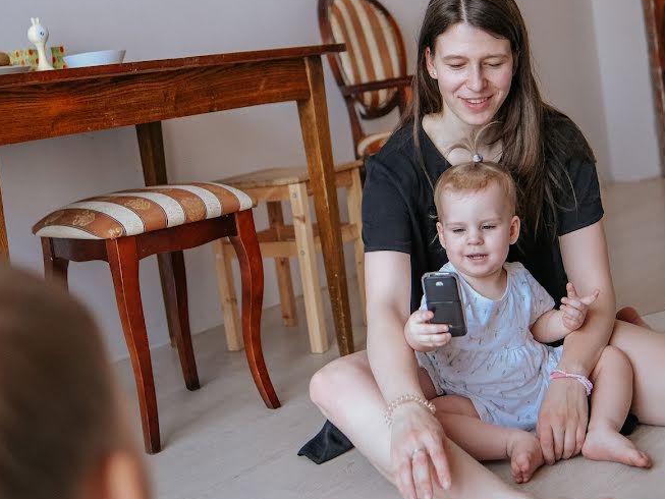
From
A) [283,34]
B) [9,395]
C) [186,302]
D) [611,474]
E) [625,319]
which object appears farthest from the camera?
[283,34]

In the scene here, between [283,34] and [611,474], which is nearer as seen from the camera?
[611,474]

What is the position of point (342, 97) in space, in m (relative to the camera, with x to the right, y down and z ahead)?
(0.04, -0.55, 3.62)

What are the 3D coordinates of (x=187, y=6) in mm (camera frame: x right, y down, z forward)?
(-449, -755, 3105)

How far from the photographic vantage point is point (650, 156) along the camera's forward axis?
17.2 feet

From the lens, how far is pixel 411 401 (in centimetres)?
154

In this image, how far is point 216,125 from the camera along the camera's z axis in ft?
10.6

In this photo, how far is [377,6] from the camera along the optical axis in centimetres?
369

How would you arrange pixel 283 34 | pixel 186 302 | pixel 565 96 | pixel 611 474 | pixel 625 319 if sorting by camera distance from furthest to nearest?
pixel 565 96 → pixel 283 34 → pixel 186 302 → pixel 625 319 → pixel 611 474

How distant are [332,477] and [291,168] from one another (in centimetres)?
135

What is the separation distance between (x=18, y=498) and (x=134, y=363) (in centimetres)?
157

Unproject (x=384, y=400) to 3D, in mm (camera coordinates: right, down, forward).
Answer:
(85, 247, 1650)

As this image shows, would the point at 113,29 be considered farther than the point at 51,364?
Yes

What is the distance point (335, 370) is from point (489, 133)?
0.51 metres

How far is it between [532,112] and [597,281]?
33 cm

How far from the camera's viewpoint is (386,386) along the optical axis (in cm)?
160

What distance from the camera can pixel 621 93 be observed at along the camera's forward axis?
17.5 ft

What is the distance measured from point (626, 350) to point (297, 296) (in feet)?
5.97

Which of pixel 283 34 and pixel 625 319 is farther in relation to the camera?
pixel 283 34

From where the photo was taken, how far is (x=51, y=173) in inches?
109

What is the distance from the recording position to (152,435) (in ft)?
6.84

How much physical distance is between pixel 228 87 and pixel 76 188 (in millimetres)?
787

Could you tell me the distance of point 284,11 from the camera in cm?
344
